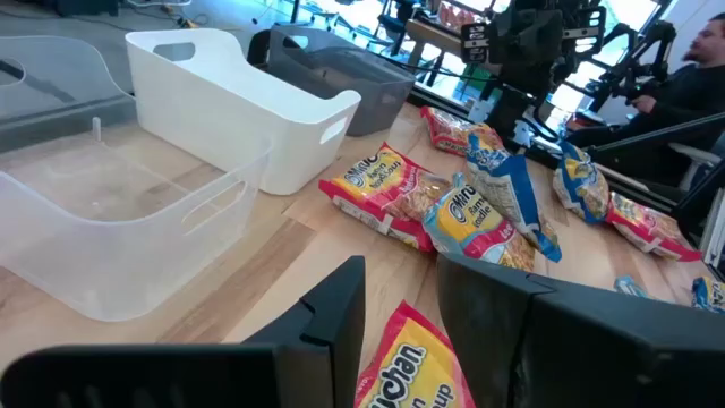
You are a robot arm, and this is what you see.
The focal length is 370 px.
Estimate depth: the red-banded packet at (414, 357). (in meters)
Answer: Roughly 0.21 meters from the viewpoint.
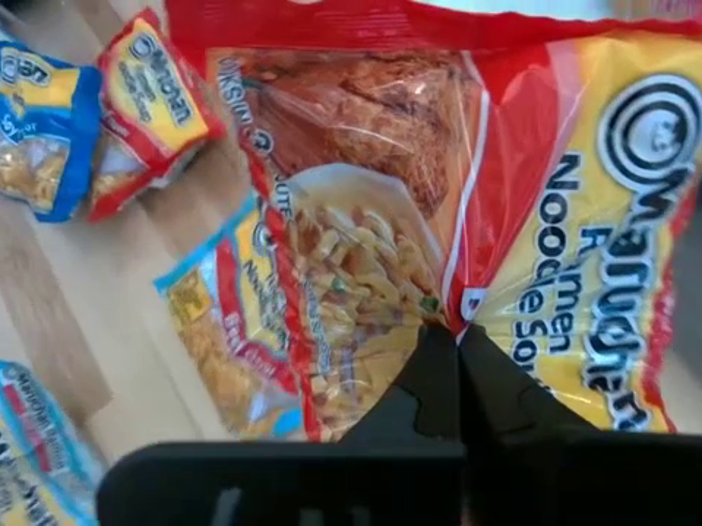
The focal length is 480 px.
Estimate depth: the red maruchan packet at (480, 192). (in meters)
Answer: Roughly 0.09 meters from the viewpoint.
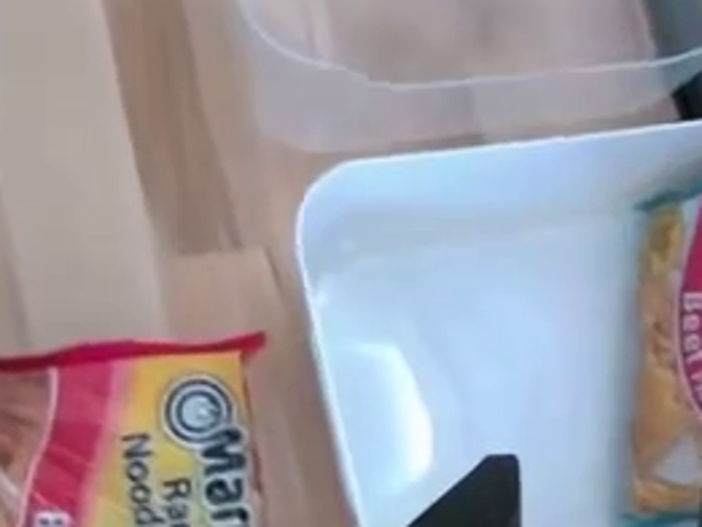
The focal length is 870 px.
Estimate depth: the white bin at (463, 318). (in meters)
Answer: Roughly 0.33 meters from the viewpoint.
